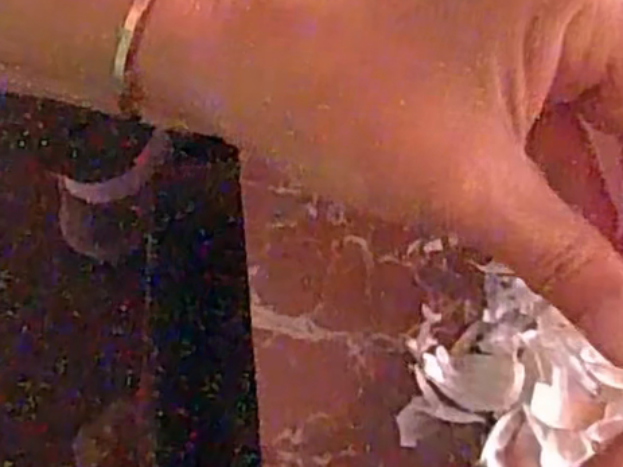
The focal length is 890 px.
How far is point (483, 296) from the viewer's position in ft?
0.961

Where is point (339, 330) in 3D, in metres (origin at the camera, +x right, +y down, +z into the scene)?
(0.009, 0.031, 0.291)

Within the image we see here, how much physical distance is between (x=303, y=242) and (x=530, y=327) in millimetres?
79

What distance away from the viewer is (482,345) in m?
0.287

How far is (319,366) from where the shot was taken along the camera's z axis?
0.946ft

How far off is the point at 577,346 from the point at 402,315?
0.055 m

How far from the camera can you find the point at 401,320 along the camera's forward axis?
0.952 ft

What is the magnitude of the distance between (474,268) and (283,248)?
0.064 meters

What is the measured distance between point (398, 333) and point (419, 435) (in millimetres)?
32

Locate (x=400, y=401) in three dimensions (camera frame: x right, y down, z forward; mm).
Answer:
(28, 53, 284)

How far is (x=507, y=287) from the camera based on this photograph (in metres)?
0.292

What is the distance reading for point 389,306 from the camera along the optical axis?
29.2cm

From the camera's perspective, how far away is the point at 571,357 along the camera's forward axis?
0.277 metres

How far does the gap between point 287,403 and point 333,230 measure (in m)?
0.058

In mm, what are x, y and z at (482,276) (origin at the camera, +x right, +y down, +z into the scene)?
(57, 14, 294)

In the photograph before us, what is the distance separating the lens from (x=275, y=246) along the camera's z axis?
0.979ft

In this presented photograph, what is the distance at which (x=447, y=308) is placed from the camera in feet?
0.960

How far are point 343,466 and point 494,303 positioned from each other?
0.233ft
